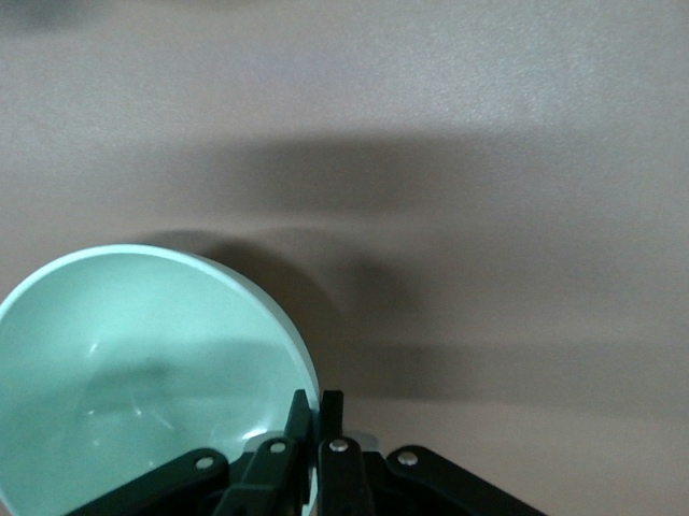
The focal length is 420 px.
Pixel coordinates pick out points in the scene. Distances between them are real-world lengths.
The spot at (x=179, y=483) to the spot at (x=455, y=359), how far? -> Around 12 centimetres, point to point.
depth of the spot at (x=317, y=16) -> Its depth is about 15 centimetres.
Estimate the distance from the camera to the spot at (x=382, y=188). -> It's roughly 17 centimetres from the lens.
